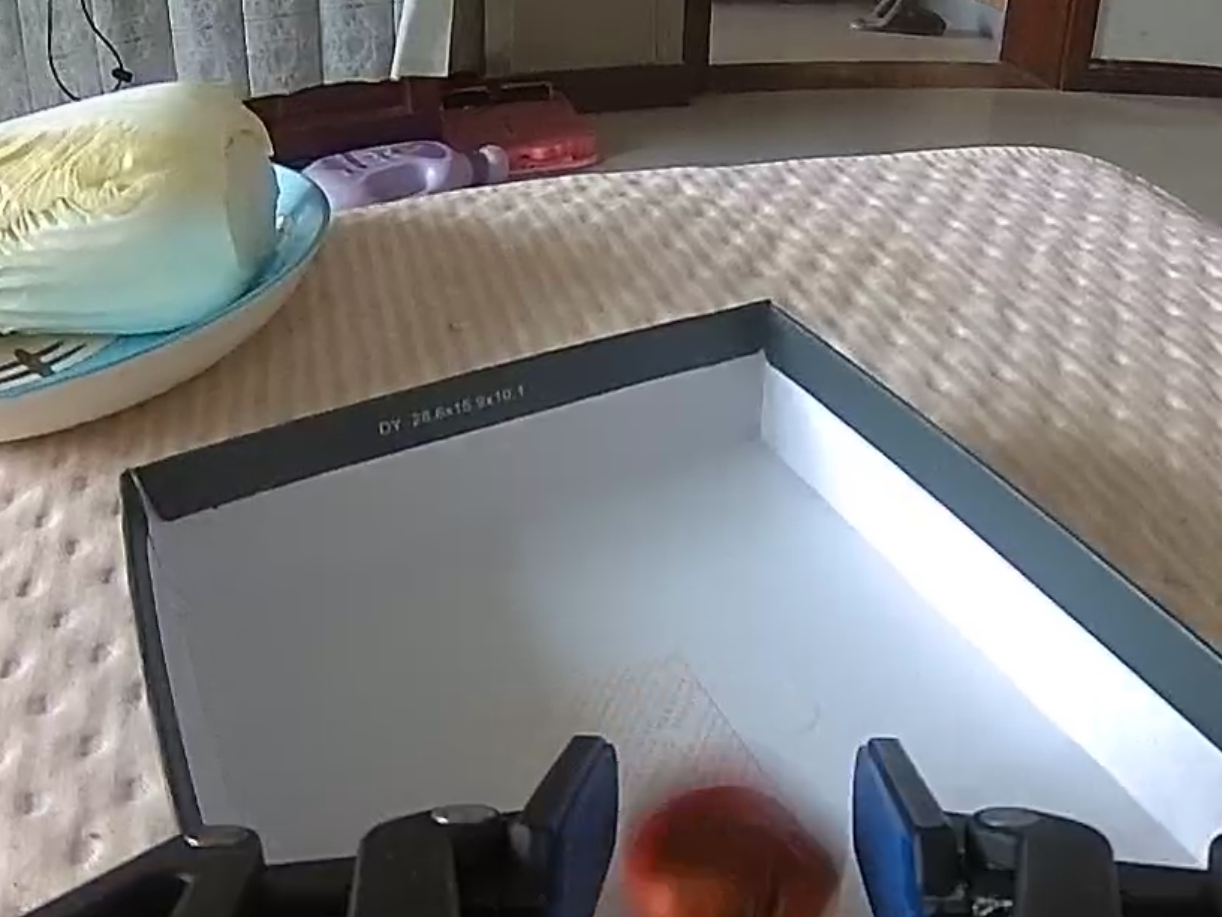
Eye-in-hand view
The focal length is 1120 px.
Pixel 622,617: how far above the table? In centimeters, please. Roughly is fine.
0

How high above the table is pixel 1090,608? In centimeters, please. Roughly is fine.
3

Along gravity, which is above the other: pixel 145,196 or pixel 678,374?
pixel 145,196

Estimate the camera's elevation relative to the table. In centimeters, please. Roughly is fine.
18

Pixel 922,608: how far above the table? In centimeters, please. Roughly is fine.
0

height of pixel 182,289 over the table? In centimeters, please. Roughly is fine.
3

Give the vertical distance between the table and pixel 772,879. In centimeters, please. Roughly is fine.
3

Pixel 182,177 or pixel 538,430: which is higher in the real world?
pixel 182,177

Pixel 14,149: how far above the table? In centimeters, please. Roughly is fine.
8

